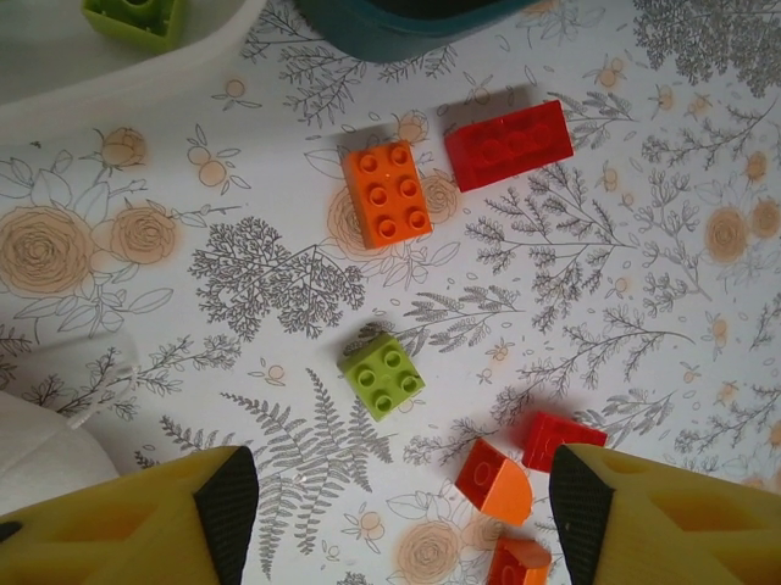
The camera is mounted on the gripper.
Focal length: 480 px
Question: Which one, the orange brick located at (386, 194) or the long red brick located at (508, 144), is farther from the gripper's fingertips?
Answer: The long red brick.

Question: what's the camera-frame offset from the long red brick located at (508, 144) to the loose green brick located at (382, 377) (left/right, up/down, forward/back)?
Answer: Left: 2.6 in; down: 4.7 in; back: 0.4 in.

